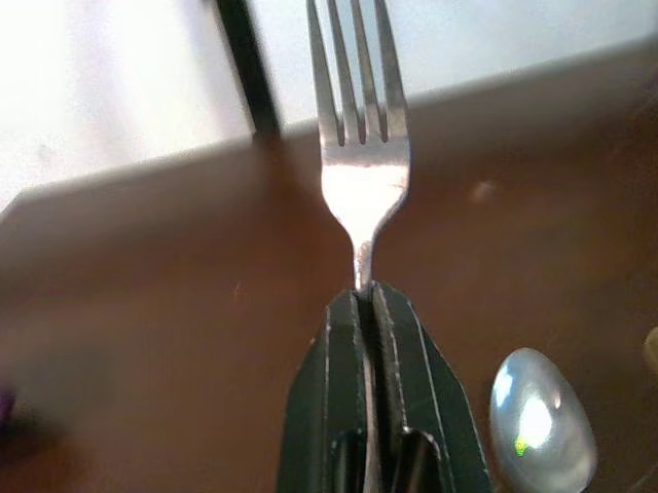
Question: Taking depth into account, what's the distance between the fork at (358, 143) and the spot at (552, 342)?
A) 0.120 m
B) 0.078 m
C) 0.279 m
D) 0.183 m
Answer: D

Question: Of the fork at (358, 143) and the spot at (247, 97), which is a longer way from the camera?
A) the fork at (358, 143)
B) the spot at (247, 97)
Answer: B

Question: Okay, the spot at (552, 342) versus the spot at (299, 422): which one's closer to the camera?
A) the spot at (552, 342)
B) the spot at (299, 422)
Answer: B

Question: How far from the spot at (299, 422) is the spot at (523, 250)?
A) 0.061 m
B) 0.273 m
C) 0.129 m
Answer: B

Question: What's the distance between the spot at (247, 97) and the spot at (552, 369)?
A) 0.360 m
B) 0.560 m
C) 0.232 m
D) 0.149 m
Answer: B

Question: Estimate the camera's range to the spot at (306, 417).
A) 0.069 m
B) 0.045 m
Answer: A

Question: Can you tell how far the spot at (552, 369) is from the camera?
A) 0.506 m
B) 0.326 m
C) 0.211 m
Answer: C

